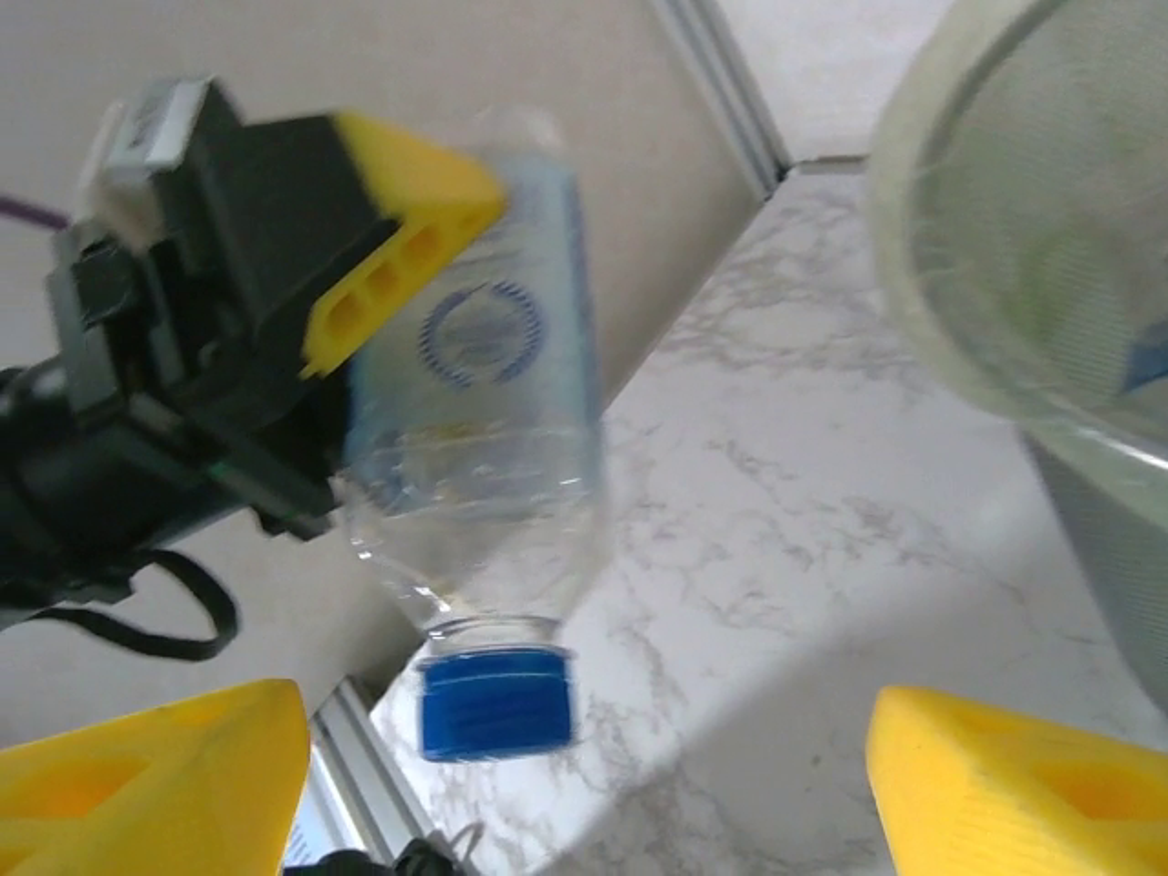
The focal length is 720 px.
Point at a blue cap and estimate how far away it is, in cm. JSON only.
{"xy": [497, 703], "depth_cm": 14.2}
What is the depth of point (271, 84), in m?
0.54
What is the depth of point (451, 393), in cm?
15.7
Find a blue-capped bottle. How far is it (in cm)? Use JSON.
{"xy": [477, 497], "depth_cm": 15.1}
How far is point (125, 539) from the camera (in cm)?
17.6
